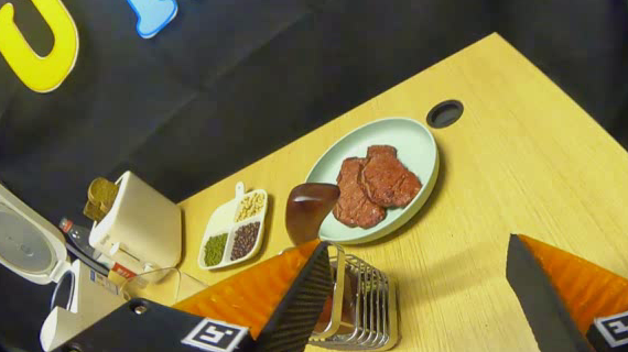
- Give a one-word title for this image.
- Tabletop
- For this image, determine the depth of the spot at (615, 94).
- About 19.7 inches.
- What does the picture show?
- A gripper with orange finger pads reaches over a light wooden table holding a plate of meat, a divided dish, a wire basket and a white toaster.
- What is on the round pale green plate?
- Two pieces of brown meat are on the plate.
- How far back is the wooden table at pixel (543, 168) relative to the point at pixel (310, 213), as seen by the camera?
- Looks like 4.0 inches.
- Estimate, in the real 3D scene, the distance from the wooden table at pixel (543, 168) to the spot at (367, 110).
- Around 13.5 inches, point to point.
